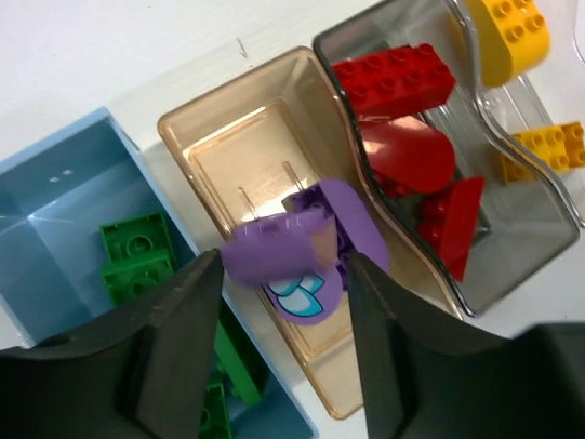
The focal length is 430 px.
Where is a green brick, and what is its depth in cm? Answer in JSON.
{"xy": [131, 277], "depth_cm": 20.4}
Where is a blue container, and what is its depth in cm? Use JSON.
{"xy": [28, 217], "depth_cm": 22.4}
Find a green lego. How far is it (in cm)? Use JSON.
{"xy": [241, 363], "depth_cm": 21.3}
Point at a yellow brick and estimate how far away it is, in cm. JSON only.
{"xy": [510, 26], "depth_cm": 24.9}
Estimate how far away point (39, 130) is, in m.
0.23
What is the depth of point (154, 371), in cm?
7.9
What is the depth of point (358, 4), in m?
0.27
